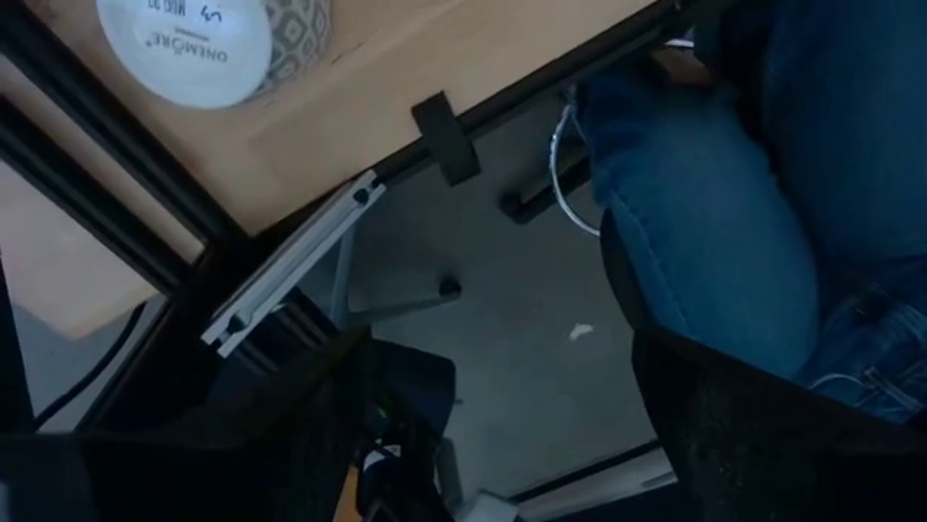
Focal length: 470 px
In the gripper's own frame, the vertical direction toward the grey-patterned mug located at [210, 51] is up.
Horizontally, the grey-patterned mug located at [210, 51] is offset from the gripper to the left.
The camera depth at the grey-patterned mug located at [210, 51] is 189 millimeters.
